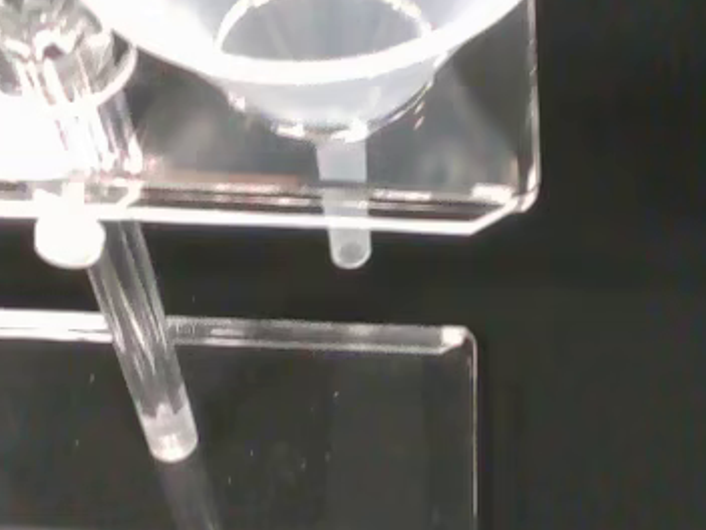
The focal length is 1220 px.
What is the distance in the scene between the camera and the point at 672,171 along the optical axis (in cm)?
47.0

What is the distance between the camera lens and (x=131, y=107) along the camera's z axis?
0.240 metres

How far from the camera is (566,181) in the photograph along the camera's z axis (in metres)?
0.467

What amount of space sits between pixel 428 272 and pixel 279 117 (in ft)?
0.719

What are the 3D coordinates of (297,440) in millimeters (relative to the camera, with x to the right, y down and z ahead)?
(-18, 58, 403)

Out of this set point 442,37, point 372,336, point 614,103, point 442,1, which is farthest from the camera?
point 614,103

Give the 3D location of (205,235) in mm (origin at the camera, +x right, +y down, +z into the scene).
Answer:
(-54, -11, 453)

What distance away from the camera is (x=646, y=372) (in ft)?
1.372

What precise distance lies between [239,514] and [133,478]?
37 mm

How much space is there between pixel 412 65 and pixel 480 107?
0.043m

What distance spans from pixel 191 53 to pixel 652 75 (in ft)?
1.099

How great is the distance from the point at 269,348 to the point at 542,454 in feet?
0.329

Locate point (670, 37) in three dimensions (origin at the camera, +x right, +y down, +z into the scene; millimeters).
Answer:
(132, -95, 512)

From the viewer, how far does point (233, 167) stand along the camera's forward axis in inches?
9.22

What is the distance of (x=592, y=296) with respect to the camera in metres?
0.437

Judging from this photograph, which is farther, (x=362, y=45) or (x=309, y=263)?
(x=309, y=263)

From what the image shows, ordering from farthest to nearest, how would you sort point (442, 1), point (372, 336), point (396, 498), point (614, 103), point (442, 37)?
point (614, 103), point (372, 336), point (396, 498), point (442, 1), point (442, 37)

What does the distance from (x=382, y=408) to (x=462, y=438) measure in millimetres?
29

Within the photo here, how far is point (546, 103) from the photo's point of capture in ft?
1.615

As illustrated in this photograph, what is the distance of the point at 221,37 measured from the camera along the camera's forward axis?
22.4 cm

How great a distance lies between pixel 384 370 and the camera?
41.9 cm

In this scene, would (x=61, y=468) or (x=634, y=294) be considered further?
(x=634, y=294)

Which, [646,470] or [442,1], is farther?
[646,470]
